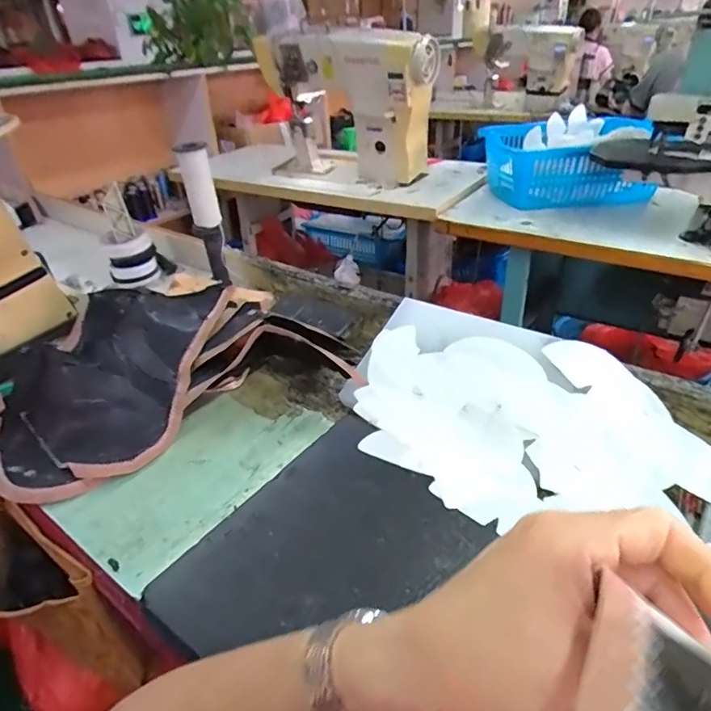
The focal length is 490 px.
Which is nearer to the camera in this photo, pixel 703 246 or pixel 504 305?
pixel 703 246

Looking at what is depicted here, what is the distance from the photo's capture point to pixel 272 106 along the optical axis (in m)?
2.602

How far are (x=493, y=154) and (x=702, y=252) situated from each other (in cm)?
66.3

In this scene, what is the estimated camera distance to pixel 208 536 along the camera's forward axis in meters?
0.508

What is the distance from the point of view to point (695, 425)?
1.970 feet

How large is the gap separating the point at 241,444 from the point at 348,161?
4.954ft

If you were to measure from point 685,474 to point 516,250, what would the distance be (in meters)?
0.928

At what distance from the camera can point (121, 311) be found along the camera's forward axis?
2.550 feet

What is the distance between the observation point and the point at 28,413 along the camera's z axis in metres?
0.668

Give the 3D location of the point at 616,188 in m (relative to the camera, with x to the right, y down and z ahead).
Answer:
(0.770, -0.492, 1.444)

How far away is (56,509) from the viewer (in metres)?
0.587

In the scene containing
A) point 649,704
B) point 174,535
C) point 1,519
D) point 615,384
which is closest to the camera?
point 649,704

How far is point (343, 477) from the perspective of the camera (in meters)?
0.557

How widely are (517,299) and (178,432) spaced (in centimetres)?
107.1

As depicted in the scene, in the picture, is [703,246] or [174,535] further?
[703,246]

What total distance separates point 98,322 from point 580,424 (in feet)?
2.323

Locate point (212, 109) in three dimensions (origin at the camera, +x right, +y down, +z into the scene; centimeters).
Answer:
(-70.1, -120.2, 239.4)

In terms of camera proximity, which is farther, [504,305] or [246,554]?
[504,305]

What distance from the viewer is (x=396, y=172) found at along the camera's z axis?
63.72 inches

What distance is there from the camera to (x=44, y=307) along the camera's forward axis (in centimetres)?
91.7

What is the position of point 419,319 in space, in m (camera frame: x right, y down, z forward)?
(0.096, -0.054, 0.731)

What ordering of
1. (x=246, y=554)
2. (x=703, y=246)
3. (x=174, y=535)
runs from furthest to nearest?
(x=703, y=246) → (x=174, y=535) → (x=246, y=554)

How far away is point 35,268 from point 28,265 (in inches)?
0.47
